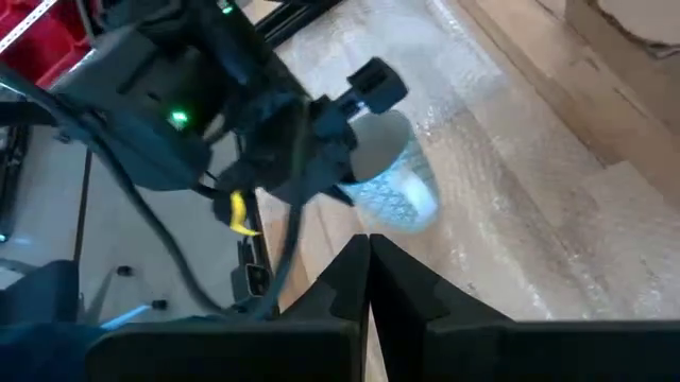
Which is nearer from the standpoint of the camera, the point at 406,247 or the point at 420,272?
the point at 420,272

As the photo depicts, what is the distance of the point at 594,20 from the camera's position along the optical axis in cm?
37.3

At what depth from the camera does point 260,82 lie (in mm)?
231

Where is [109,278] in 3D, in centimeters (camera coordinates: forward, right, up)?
(191.8, -128.0, -48.1)

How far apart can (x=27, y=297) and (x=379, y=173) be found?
1.806 m

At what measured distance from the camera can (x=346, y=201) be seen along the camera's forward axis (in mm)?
327

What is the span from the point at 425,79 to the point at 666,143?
26.1cm

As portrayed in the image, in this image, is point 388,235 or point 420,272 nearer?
point 420,272

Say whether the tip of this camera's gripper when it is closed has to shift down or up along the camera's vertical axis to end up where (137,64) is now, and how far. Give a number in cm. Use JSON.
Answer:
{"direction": "up", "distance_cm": 8.4}

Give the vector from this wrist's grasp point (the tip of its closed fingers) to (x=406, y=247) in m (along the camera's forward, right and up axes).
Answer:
(0.278, 0.066, -0.043)

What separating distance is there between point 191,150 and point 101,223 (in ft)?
8.141

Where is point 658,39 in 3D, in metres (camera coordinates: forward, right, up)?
(0.341, 0.319, 0.153)

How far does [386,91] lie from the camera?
255mm

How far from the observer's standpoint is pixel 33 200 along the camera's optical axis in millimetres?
2822

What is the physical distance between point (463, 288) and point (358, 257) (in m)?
0.298

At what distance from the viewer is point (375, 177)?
27.8 centimetres

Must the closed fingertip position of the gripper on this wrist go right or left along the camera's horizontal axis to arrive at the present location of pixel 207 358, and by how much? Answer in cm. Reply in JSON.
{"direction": "left", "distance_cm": 2.4}

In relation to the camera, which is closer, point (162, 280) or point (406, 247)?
point (406, 247)

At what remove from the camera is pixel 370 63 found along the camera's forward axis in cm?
27.0

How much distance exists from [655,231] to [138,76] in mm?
401

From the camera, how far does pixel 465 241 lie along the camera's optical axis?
1.182 ft

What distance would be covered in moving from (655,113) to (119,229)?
2401 mm

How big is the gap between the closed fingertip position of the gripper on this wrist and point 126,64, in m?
0.156

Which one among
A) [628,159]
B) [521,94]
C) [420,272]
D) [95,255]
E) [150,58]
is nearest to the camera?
[420,272]

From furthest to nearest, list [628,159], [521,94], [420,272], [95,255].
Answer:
1. [95,255]
2. [521,94]
3. [628,159]
4. [420,272]

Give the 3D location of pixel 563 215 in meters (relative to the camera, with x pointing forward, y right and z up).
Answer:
(0.328, 0.216, -0.022)

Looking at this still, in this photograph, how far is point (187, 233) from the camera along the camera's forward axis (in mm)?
1744
